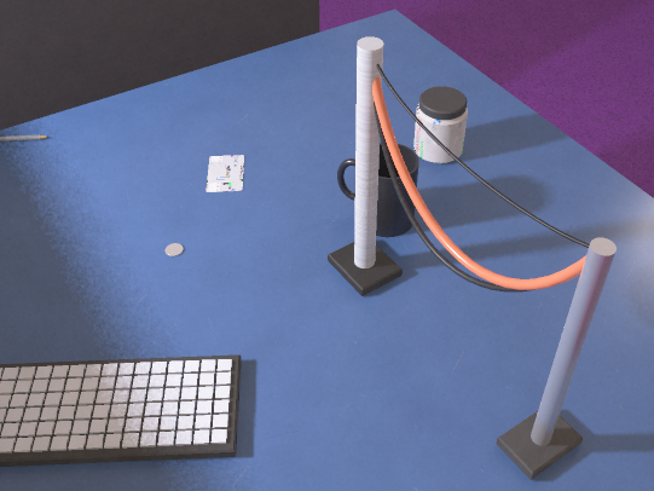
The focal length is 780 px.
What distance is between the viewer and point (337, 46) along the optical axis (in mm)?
1452

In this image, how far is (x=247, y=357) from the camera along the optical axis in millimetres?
939

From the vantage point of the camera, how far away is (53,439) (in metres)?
0.844

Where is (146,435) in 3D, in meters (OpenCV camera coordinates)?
(-0.195, 0.206, 0.845)

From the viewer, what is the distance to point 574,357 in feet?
2.365

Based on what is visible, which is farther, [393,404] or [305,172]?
[305,172]

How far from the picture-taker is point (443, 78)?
137.1 cm

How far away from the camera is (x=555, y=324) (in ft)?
3.173

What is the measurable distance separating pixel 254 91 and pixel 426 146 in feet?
1.131

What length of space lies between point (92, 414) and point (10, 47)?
37.48 inches

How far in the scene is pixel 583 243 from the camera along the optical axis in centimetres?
65.1

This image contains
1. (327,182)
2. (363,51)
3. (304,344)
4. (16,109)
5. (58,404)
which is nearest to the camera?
(363,51)

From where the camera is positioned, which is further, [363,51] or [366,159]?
[366,159]

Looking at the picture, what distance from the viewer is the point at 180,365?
2.989 feet

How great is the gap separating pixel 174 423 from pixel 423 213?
1.171 feet

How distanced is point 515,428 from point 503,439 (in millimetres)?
20

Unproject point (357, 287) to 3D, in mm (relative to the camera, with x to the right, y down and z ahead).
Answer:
(39, 54, 1004)

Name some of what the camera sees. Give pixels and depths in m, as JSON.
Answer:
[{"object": "keyboard", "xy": [97, 411], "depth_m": 0.868}, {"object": "jar", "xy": [443, 122], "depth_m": 1.141}, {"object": "card", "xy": [225, 173], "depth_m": 1.188}, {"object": "pen", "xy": [9, 138], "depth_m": 1.249}]
